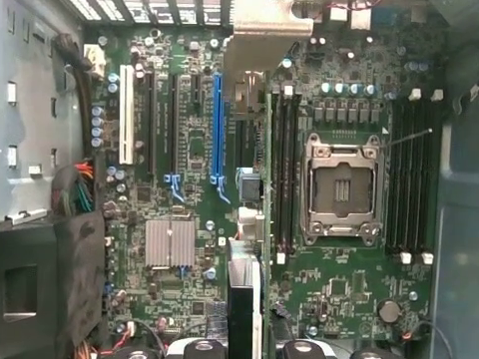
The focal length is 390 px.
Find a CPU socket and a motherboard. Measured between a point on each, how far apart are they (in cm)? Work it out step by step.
CPU socket: at (340, 174), depth ≈ 36.0 cm
Motherboard: at (351, 145), depth ≈ 35.9 cm
Gap in the image plane ≈ 2.8 cm
Depth gap = 36.0 − 35.9 = 0.1 cm
Total distance = √(gap in the image plane² + depth gap²) = √(2.8² + 0.1²) = 2.8 cm
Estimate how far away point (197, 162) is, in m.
0.359
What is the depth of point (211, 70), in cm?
35.3
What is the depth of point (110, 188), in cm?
35.7
